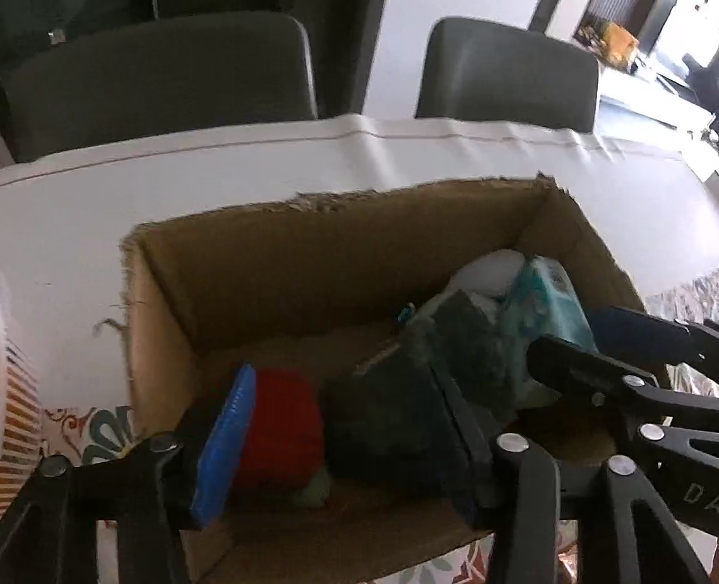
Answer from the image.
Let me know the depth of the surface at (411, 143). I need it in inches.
Close to 16.8 in.
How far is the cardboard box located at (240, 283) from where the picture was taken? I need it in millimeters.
195 mm, roughly.
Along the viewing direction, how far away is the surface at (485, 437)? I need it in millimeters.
The depth is 85 mm.
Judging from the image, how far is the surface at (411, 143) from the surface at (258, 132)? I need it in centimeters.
Approximately 17.7 cm.
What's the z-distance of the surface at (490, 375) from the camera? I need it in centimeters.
It's about 19.4 cm away.
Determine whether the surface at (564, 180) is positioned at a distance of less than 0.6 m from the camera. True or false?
True
